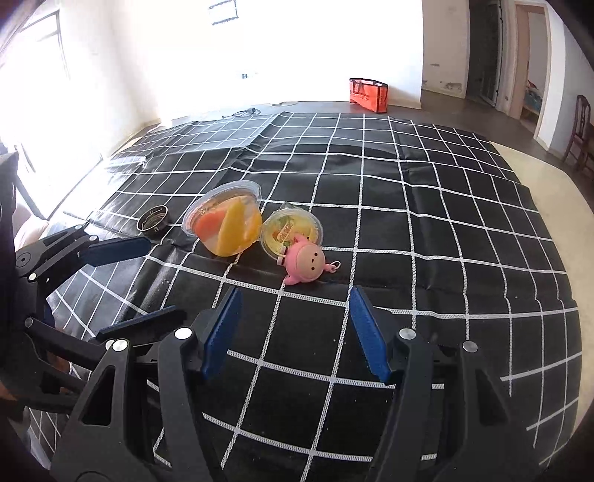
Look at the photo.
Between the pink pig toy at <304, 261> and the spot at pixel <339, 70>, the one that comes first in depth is the pink pig toy at <304, 261>.
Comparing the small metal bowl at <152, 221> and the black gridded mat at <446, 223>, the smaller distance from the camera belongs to the black gridded mat.
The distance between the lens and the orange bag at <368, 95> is 148.6 centimetres.
